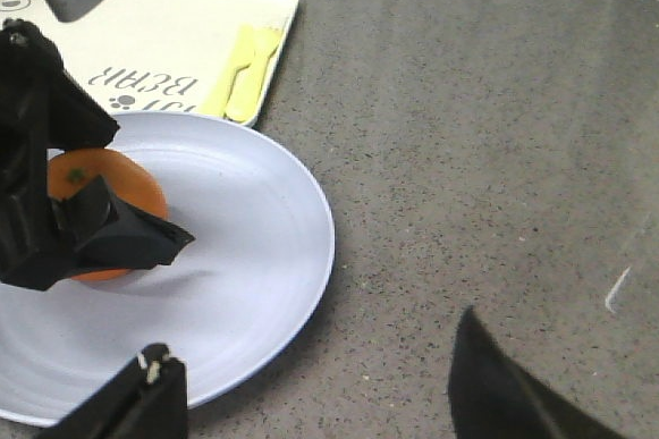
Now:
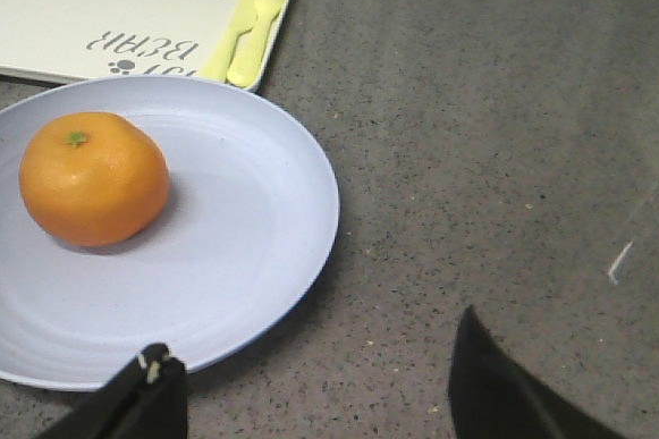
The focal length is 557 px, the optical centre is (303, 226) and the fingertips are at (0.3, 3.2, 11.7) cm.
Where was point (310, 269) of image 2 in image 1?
[307, 303]
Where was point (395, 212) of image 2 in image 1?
[390, 245]
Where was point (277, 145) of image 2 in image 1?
[274, 179]
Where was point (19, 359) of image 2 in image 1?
[17, 396]
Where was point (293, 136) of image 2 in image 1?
[289, 170]
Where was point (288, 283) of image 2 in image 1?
[285, 316]
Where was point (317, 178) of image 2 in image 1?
[312, 211]
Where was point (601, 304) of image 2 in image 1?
[595, 338]
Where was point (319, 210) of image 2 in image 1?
[315, 243]
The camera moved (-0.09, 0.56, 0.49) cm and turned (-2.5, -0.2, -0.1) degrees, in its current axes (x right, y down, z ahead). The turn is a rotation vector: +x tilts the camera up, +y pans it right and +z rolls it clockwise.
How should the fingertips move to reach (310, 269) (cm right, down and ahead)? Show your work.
In image 1: (307, 303)
Lens distortion: small
Without the rotation = (307, 303) rotated by (2.5, 0.2, 0.1) degrees = (309, 278)
Disparity in y = 278 - 269 = 9 px, too small to triangulate
Depth ≈ 28.4 cm
Right of the camera = (x - centre x) · depth / focal length = (310 - 303) · 28.4 / 557 = 0.4 cm
Down from the camera = (y - centre y) · depth / focal length = (269 - 226) · 28.4 / 557 = 2.2 cm
Offset = (right, down, depth) - fingertips = (0.4, 2.2, 28.4) - (0.3, 3.2, 11.7) = (0.1, -1.0, 16.7) cm
Is that point where the fingertips would close? no
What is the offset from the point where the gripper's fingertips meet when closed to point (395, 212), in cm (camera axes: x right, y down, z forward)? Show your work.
In image 1: (390, 245)
Lens distortion: small
Without the rotation = (390, 245) rotated by (2.5, 0.2, 0.1) degrees = (392, 221)
Disparity in y = 221 - 212 = 9 px, too small to triangulate
Depth ≈ 35.1 cm
Right of the camera = (x - centre x) · depth / focal length = (395 - 303) · 35.1 / 557 = 5.8 cm
Down from the camera = (y - centre y) · depth / focal length = (212 - 226) · 35.1 / 557 = -0.9 cm
Offset = (right, down, depth) - fingertips = (5.8, -0.9, 35.1) - (0.3, 3.2, 11.7) = (5.5, -4.1, 23.4) cm
Is that point where the fingertips would close? no
